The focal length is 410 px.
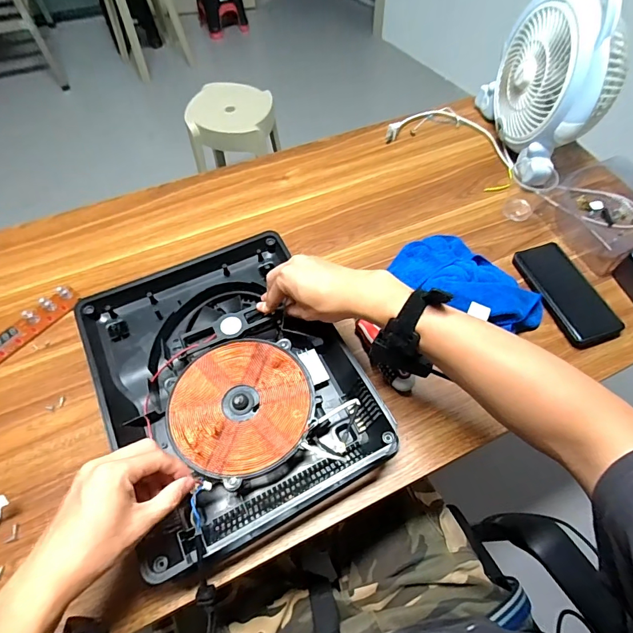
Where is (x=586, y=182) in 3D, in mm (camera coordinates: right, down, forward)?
(518, -255, 755)

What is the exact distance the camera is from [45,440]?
49.4 cm

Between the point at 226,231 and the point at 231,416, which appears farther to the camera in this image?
the point at 226,231

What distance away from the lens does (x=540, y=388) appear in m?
0.32

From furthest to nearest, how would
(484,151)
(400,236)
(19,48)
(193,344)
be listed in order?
(19,48) → (484,151) → (400,236) → (193,344)

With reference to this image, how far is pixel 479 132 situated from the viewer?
2.615 feet

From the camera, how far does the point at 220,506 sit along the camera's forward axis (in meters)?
0.43

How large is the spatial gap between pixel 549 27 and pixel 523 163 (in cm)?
19.7

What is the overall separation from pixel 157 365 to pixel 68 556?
0.708 ft

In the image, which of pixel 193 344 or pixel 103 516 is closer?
pixel 103 516

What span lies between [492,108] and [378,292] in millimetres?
609

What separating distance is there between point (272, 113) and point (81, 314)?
1.10 meters

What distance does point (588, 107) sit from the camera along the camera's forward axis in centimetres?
58.5

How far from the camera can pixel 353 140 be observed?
795 millimetres

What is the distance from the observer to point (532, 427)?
0.33m

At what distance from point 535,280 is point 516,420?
318 millimetres

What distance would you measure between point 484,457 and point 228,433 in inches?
18.11

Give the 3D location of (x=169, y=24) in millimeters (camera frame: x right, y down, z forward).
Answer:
(-789, -1580, 2357)

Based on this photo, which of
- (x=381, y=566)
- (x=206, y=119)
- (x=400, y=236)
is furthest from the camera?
(x=206, y=119)

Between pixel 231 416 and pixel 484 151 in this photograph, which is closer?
pixel 231 416

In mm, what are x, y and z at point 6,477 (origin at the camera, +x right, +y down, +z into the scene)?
(-342, 180, 472)

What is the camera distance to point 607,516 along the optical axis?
0.892 ft

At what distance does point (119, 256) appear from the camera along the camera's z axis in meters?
0.64
